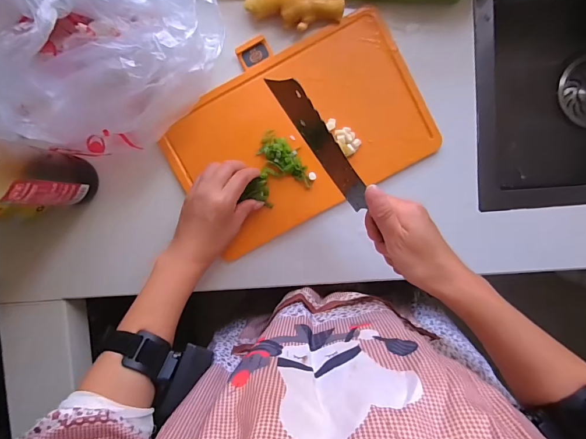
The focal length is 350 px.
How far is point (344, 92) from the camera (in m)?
0.45
